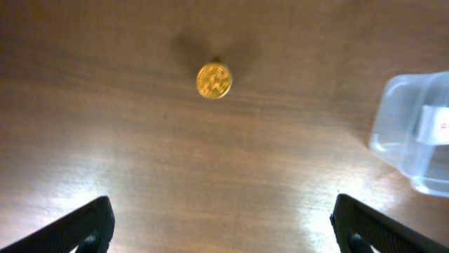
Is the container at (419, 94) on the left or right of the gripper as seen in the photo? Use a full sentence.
With respect to the fingers, the container at (419, 94) is located on the right.
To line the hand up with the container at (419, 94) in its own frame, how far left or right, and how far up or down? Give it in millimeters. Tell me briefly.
Shift 267 millimeters to the right and 24 millimeters down.
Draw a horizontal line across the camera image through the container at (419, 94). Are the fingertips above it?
No.
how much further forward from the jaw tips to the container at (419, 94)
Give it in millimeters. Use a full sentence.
Along the gripper's pointing direction, the container at (419, 94) lies ahead of the fingertips by 228 millimeters.
